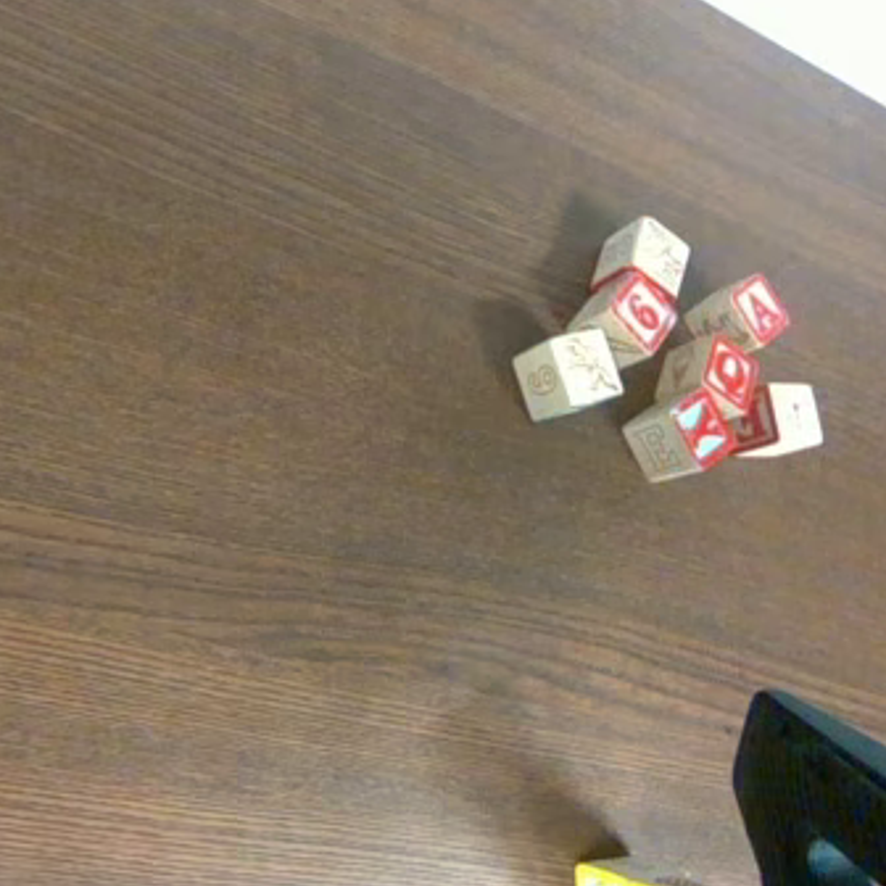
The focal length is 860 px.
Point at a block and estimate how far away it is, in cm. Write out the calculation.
Location: (565, 370)
Edges: (523, 389), (610, 358)
Size in the image = sqrt((610 - 523)^2 + (389 - 358)^2) = 92 px
Physical size: about 3.9 cm
Depth = focal length * physical size / size in the image = 860 * 3.9 / 92 = 36.5 cm
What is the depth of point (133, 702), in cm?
29.0
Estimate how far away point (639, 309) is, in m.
0.389
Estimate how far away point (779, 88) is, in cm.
53.4
